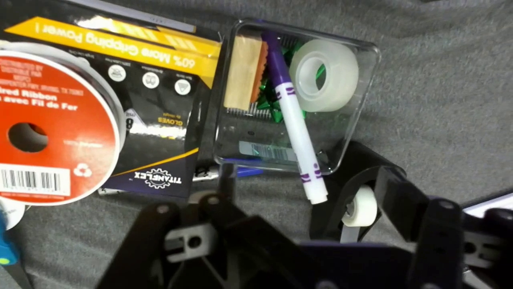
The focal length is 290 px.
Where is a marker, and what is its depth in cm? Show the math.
Pixel: (298, 128)
Opposite edges: (284, 120), (302, 114)
Size in the image = √((302 - 284)² + (120 - 114)²) = 19 px
True size ≈ 1.5 cm
Distance from the camera = focal length × true size / size in the image = 290 × 1.5 / 19 = 22.9 cm
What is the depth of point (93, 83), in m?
0.181
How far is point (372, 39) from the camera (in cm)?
26.5
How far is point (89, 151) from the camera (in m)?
0.187
